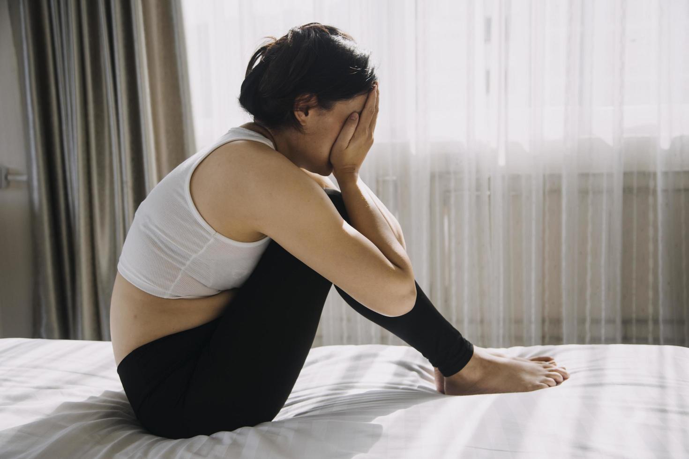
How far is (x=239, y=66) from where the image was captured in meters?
2.20

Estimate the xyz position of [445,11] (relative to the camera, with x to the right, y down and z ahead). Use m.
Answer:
(0.37, -0.80, 2.02)

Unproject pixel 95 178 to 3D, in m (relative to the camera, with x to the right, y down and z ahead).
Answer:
(-1.04, -0.22, 2.30)

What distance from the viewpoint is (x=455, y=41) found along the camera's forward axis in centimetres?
202

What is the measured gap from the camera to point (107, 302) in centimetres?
234

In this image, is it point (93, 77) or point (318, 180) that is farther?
point (93, 77)

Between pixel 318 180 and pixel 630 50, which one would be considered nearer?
pixel 318 180

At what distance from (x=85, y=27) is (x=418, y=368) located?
1941mm

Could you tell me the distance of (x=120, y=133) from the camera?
2285 mm

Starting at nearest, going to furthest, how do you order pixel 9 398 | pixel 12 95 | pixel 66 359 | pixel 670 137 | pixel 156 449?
pixel 156 449 < pixel 9 398 < pixel 66 359 < pixel 670 137 < pixel 12 95

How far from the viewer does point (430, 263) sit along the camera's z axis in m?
2.16

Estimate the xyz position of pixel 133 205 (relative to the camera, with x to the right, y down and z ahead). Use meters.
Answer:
(-0.89, -0.10, 2.31)

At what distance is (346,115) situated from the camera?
1075 mm

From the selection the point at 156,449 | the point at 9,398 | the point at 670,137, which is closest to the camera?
the point at 156,449

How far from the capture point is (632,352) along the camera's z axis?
44.2 inches

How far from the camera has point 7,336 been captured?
243cm

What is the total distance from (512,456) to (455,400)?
0.22 m

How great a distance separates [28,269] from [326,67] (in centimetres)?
206

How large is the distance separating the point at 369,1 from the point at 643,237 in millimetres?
1348

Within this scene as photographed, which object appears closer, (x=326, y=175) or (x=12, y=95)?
(x=326, y=175)

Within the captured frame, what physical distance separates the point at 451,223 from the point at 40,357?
146 cm

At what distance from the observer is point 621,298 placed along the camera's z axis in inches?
81.0

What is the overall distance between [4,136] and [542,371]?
2.38 metres
